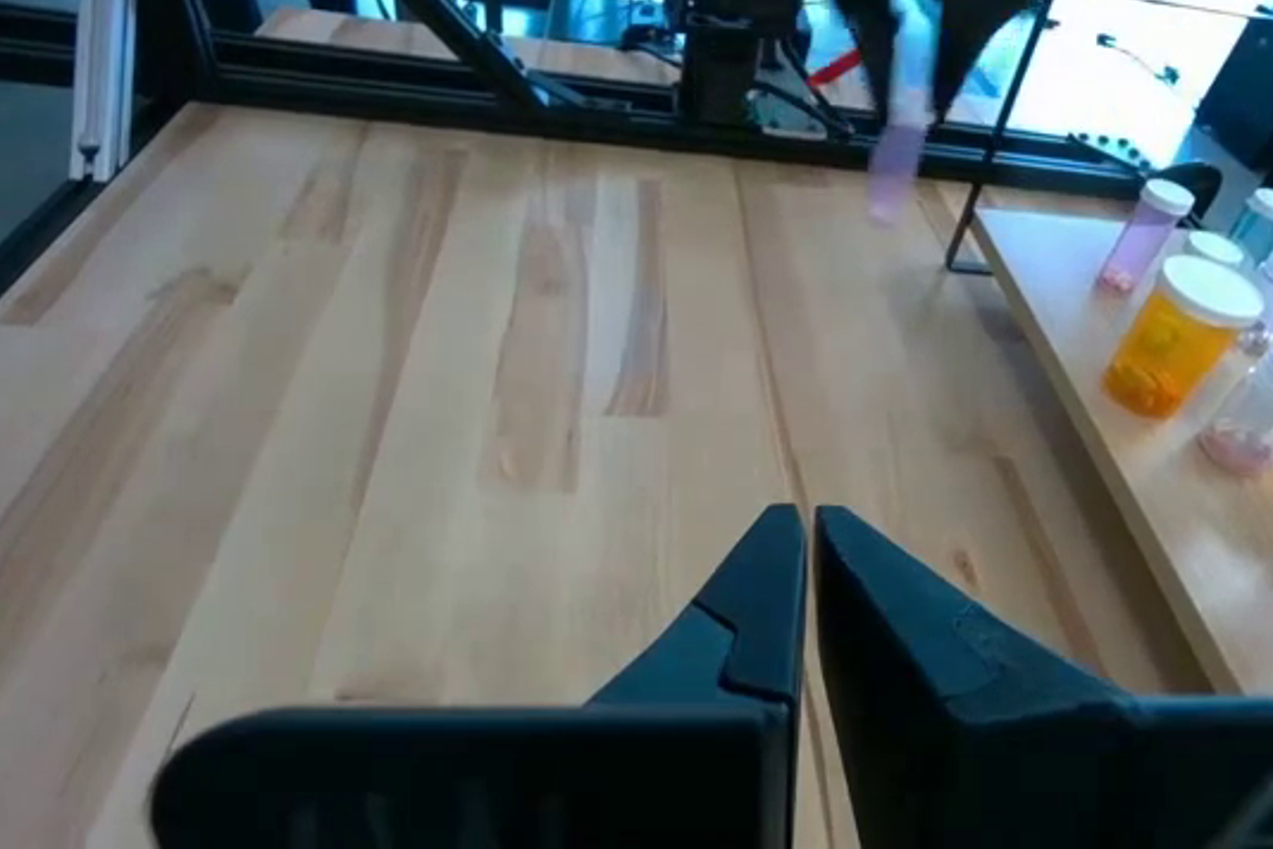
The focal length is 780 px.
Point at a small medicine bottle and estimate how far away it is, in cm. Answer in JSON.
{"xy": [1200, 308], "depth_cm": 33.4}
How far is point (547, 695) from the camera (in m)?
0.28
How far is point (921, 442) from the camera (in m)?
0.40
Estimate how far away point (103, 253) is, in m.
0.40
